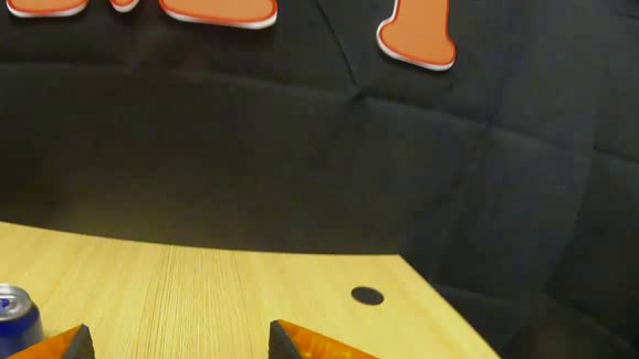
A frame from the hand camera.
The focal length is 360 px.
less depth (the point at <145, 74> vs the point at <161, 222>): the point at <145, 74>
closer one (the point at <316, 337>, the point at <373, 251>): the point at <316, 337>
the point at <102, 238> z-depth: 487 millimetres
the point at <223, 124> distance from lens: 470 millimetres
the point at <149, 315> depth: 361 millimetres
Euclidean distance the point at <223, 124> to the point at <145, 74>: 133 millimetres
